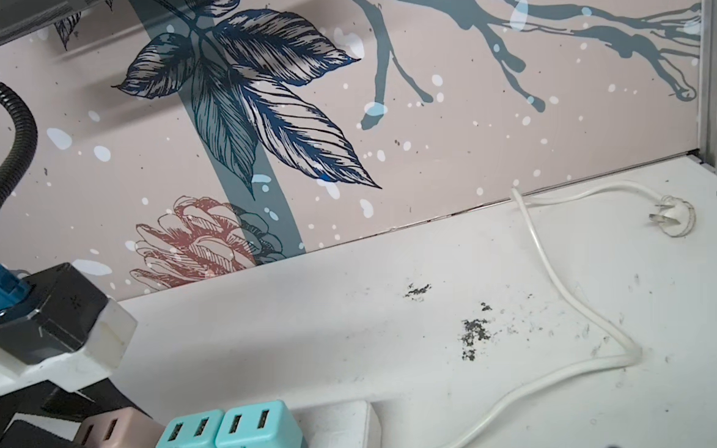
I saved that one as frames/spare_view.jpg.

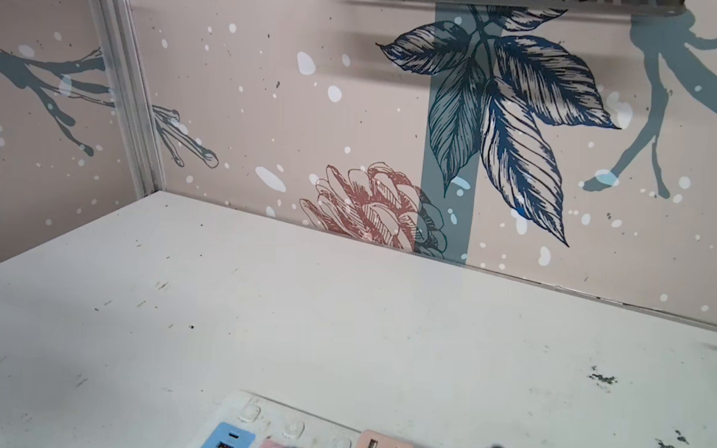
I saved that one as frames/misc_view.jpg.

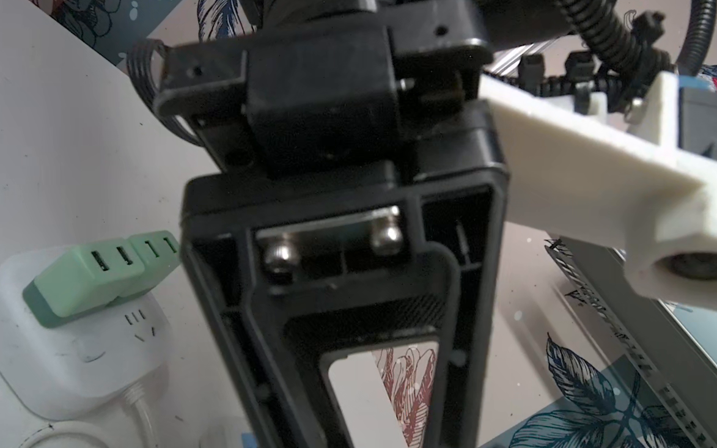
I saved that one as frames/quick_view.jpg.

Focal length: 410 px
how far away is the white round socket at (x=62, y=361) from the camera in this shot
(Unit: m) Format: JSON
{"result_m": 0.248}
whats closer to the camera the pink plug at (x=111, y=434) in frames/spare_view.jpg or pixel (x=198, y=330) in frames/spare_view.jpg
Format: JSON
{"result": "pink plug at (x=111, y=434) in frames/spare_view.jpg"}
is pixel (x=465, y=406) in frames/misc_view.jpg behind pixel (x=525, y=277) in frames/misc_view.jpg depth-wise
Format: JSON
{"result": false}
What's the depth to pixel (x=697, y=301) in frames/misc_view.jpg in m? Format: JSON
{"result_m": 0.518}
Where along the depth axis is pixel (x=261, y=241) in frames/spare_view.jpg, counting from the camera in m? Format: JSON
{"result_m": 0.658}
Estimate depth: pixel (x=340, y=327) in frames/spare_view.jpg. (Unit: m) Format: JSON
{"result_m": 0.427}
